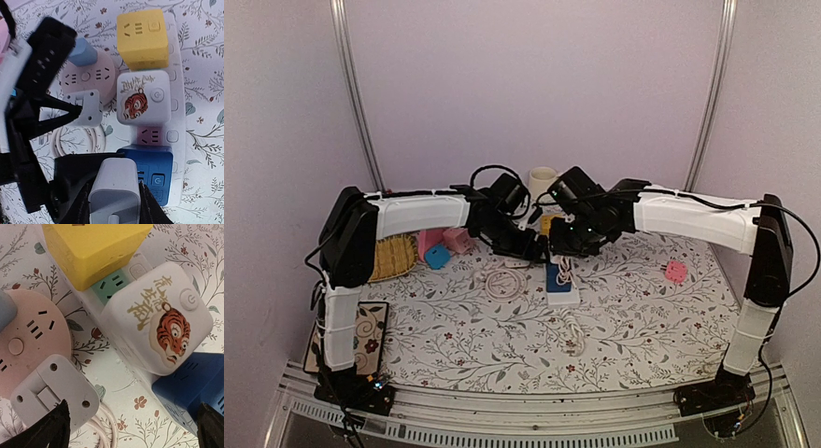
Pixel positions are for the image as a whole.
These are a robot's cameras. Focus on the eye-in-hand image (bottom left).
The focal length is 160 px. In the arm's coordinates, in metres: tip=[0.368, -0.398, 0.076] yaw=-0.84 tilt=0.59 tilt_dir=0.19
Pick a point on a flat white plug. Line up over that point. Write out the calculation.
Flat white plug: at (54, 389)
Where the gripper would land: (110, 386)
Gap right in the picture: about -0.052 m
Gap up in the picture: about 0.012 m
Picture right, in the arm's axes = (cos(yaw), sin(yaw)) = (cos(-0.84), sin(-0.84)) = (0.667, -0.745)
Picture up, in the arm's axes = (-sin(yaw), cos(yaw)) = (0.745, 0.667)
Move = gap right * picture right + gap up * picture up = -0.052 * (0.667, -0.745) + 0.012 * (0.745, 0.667) = (-0.026, 0.047) m
Goal = tip + move = (0.368, -0.398) + (-0.026, 0.047) = (0.342, -0.351) m
Distance to move = sqrt((-0.026)^2 + 0.047^2) = 0.054 m
Lined up already (within 0.02 m)? 0.054 >= 0.02, so no
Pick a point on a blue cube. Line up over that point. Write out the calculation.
Blue cube: at (199, 387)
Where the gripper would land: (110, 386)
Gap right in the picture: about 0.047 m
Gap up in the picture: about 0.015 m
Picture right, in the arm's axes = (cos(yaw), sin(yaw)) = (cos(-0.84), sin(-0.84)) = (0.667, -0.745)
Picture up, in the arm's axes = (-sin(yaw), cos(yaw)) = (0.745, 0.667)
Move = gap right * picture right + gap up * picture up = 0.047 * (0.667, -0.745) + 0.015 * (0.745, 0.667) = (0.043, -0.025) m
Goal = tip + move = (0.368, -0.398) + (0.043, -0.025) = (0.411, -0.423) m
Distance to move = sqrt(0.043^2 + (-0.025)^2) = 0.050 m
Lined up already (within 0.02 m)? 0.050 >= 0.02, so no
